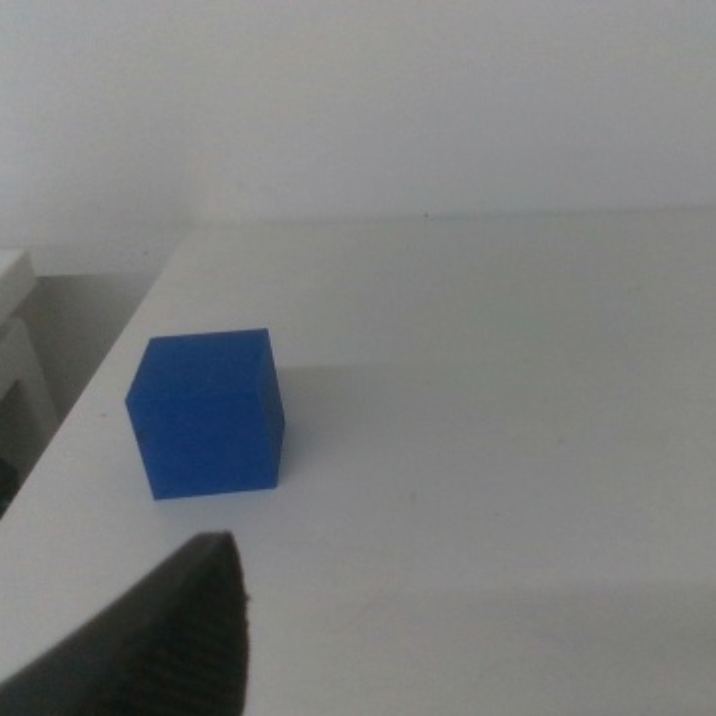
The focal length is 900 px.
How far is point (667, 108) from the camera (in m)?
0.59
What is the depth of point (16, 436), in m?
0.61
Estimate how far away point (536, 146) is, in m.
0.60
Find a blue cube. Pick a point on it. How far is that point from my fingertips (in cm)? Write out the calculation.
Where the fingertips would meet: pixel (519, 578), depth ≈ 11.9 cm
Blue cube: pixel (207, 414), depth ≈ 36.4 cm
Forward = object depth - fingertip depth = 36.4 - 11.9 = 24.5 cm
Right of the fingertips ≈ -11.8 cm
Down from the fingertips ≈ -0.7 cm
Distance = √(forward² + right² + down²) = √(24.5² + (-11.8)² + (-0.7)²) = 27.2 cm
